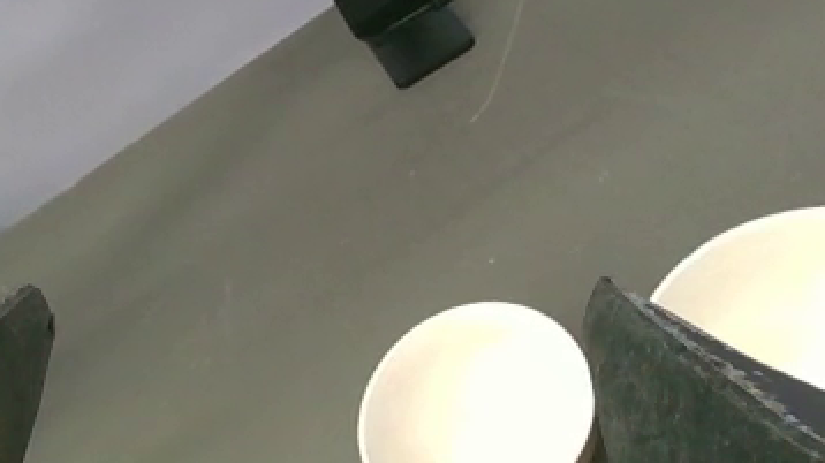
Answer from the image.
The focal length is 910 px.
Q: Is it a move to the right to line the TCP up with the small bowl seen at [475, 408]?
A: yes
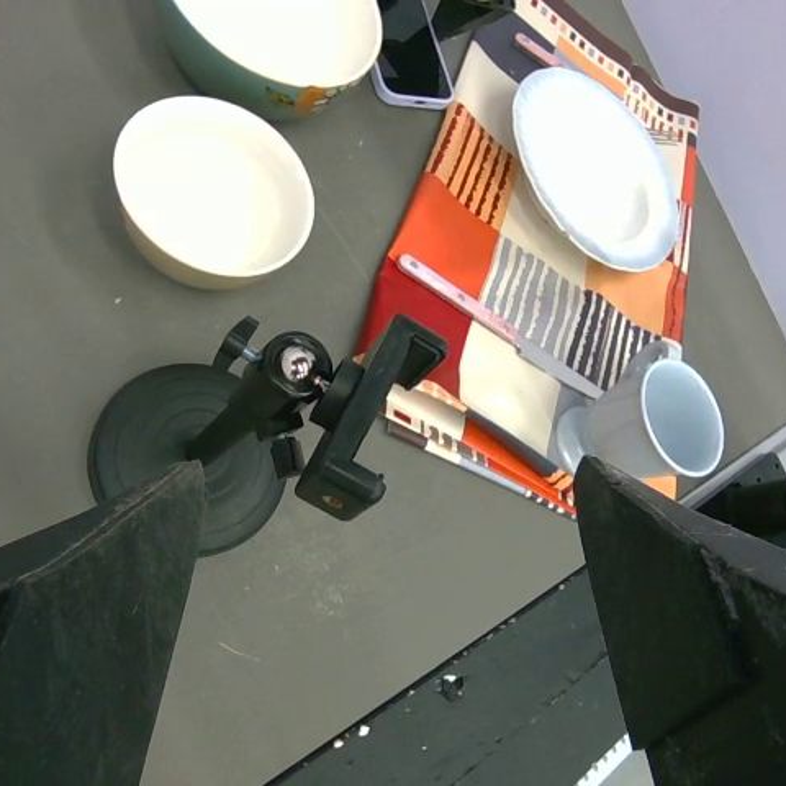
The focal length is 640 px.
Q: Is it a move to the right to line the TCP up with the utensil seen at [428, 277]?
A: yes
